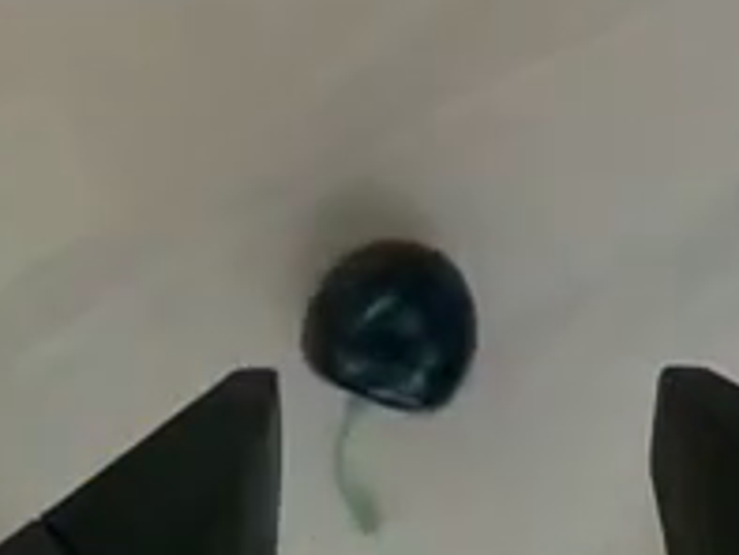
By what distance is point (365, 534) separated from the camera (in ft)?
0.702

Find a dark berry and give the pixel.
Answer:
(392, 328)

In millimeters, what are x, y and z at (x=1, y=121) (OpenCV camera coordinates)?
(-55, -23, 179)

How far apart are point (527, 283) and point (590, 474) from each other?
0.039 metres

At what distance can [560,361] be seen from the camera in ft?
0.667

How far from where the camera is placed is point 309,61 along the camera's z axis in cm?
17.9

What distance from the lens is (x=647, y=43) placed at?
183 mm

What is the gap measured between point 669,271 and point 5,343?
0.107m

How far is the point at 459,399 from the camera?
20.5 cm

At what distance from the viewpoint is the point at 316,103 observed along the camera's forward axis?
7.17 inches

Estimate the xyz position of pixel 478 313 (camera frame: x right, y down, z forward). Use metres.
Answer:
(0.017, 0.006, 0.198)

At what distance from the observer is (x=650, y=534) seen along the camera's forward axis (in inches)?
8.60

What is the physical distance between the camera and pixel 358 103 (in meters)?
0.183

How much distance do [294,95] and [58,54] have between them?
35mm

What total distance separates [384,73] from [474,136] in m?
0.017
